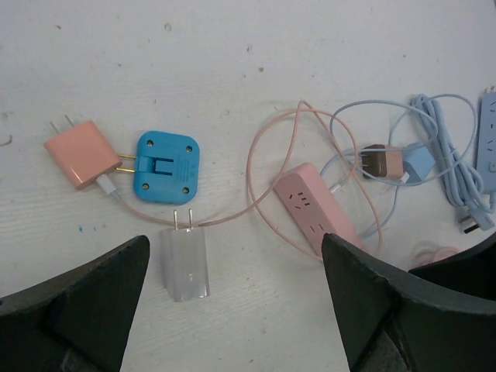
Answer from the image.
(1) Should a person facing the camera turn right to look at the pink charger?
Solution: Yes
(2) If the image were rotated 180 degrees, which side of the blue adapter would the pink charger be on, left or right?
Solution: Right
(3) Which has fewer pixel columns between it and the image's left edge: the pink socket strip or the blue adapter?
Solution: The blue adapter
